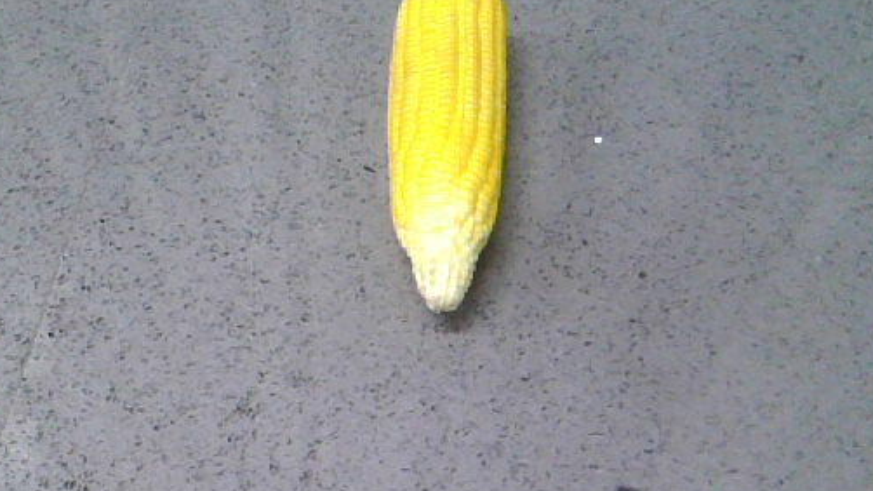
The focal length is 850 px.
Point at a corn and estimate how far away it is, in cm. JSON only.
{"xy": [447, 75], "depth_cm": 35.0}
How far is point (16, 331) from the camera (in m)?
0.329
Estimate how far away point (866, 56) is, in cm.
42.7
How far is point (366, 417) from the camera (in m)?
0.309
